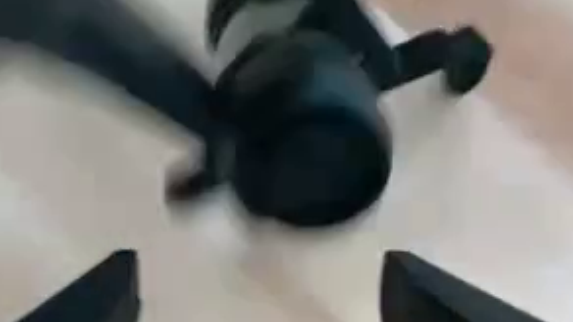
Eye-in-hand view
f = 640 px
Which is more close to camera, point (462, 248) or point (456, 285)? I'd say point (456, 285).
Checking: how far is point (32, 207) from my camera right now? Measure in m. Around 0.229 metres.
So which is further, point (53, 171) or point (65, 12)? It's point (53, 171).
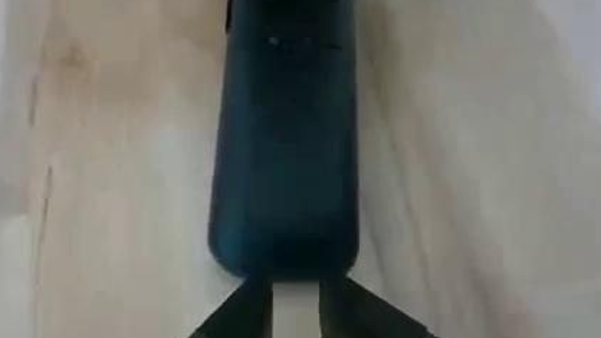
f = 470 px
Checking: how far is point (35, 190) from my camera right now? Measure in m. Around 0.136 metres.
So which is further, point (252, 62) or point (370, 331)? It's point (252, 62).
